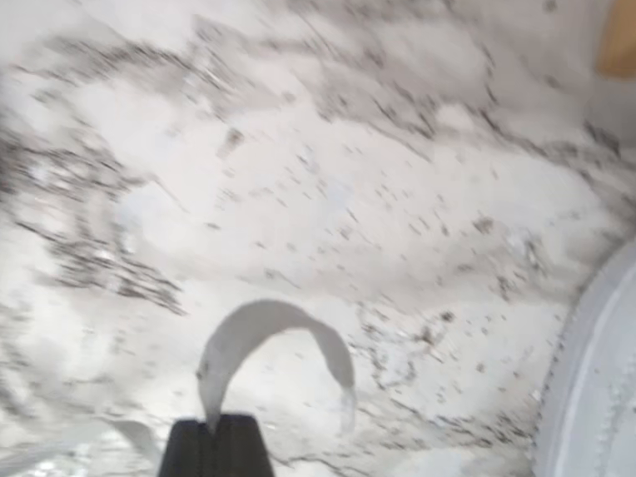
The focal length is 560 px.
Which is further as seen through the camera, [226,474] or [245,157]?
[245,157]

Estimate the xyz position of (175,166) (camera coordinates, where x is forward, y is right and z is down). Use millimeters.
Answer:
(242, -64, -30)

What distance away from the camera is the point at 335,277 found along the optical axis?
241 mm

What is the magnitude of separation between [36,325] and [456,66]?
0.213m

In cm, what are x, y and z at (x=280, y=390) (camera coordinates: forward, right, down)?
(24.4, -1.8, 5.6)

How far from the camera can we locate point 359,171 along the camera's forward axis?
0.785 ft

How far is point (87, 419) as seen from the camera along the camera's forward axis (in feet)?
0.814

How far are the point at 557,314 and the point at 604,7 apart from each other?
111mm

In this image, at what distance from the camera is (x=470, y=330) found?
9.45 inches

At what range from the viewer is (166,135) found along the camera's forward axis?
0.793ft

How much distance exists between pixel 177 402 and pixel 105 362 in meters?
0.036

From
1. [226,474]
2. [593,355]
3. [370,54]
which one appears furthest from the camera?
[370,54]

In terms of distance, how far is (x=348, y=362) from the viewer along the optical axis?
0.242 metres

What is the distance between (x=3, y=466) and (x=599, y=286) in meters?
0.254

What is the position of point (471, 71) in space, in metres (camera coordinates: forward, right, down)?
(0.236, 0.059, -0.064)

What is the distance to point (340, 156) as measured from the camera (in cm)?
23.9

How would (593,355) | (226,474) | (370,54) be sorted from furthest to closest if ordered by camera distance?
(370,54), (593,355), (226,474)

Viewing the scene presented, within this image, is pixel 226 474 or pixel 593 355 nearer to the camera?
pixel 226 474

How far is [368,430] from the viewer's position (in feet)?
0.798

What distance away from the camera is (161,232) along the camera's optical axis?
243 millimetres

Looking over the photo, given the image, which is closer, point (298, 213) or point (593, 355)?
point (593, 355)

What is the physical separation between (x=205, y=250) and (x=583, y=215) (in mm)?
147

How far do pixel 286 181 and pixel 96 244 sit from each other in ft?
0.298
